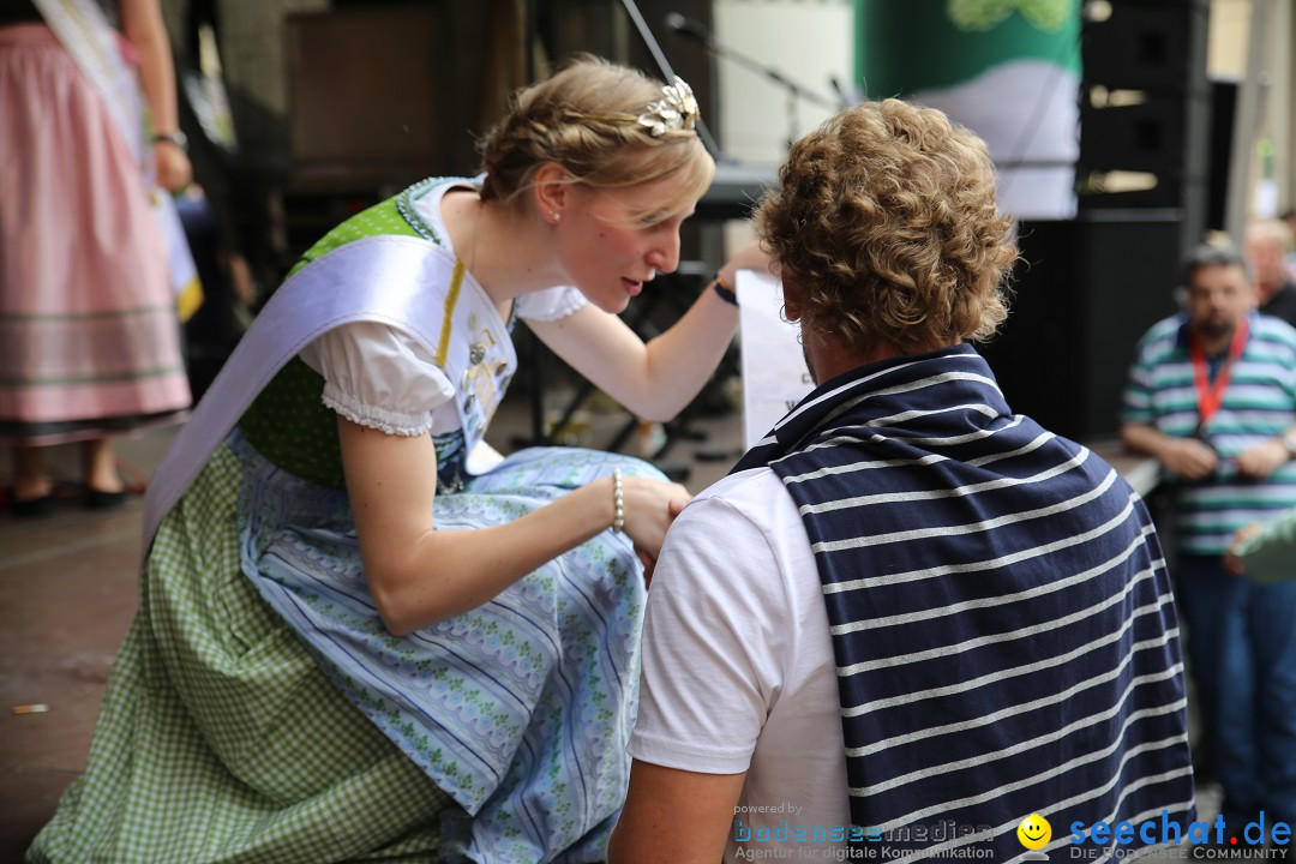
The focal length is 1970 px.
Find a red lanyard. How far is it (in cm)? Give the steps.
Pixel: (1221, 379)
Edges: (1198, 426), (1242, 319)
Size in pixels = √((1242 − 1198)² + (426 − 319)²) = 116 px
Physical size ≈ 26.2 cm
Depth = focal length × physical size / size in pixels = 1970 × 26.2 / 116 = 444.9 cm
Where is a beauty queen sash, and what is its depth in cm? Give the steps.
Pixel: (321, 309)
Edges: (149, 485), (481, 288)
Size in pixels = √((481 − 149)² + (485 − 288)²) = 386 px
Physical size ≈ 46.5 cm
Depth = focal length × physical size / size in pixels = 1970 × 46.5 / 386 = 237.3 cm
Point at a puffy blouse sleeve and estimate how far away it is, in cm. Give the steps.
Pixel: (379, 378)
Edges: (310, 343), (453, 409)
Size in pixels = √((453 − 310)² + (409 − 343)²) = 157 px
Physical size ≈ 18.4 cm
Depth = focal length × physical size / size in pixels = 1970 × 18.4 / 157 = 230.9 cm
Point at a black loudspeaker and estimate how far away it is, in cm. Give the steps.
Pixel: (1085, 313)
Edges: (1036, 418), (1132, 210)
Size in pixels = √((1132 − 1036)² + (418 − 210)²) = 229 px
Physical size ≈ 54.0 cm
Depth = focal length × physical size / size in pixels = 1970 × 54.0 / 229 = 464.5 cm
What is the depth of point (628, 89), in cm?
240.2
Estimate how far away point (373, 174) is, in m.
6.673
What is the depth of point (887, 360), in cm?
205.6
